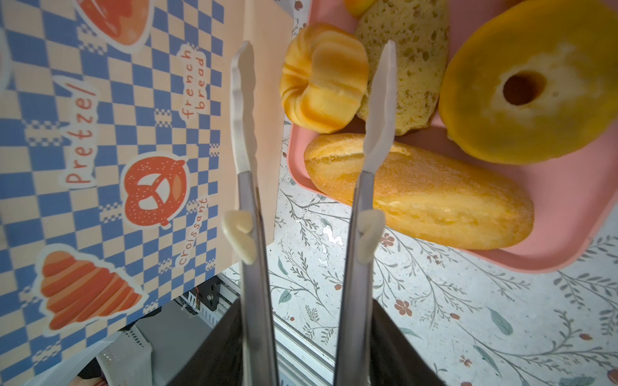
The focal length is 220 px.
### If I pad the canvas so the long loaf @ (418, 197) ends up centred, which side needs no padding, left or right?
Left

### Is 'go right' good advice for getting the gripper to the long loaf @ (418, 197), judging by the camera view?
Yes

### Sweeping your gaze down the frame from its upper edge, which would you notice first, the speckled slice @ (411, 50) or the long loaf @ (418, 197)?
The speckled slice

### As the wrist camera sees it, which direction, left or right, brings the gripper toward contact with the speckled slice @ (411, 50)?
Right

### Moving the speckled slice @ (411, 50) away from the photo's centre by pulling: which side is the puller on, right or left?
Right

